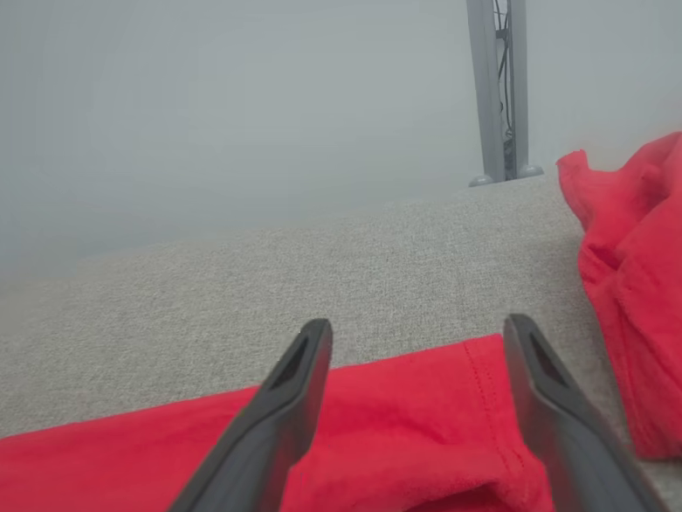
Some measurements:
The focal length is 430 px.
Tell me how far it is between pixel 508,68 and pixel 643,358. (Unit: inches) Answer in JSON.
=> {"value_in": 20.6}
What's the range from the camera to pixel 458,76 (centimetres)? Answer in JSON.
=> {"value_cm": 57.1}
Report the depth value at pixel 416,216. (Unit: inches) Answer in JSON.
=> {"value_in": 13.7}
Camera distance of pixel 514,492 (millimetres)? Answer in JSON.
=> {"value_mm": 125}
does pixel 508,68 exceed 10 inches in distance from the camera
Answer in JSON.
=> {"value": true}
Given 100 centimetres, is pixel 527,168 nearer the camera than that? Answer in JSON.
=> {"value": true}
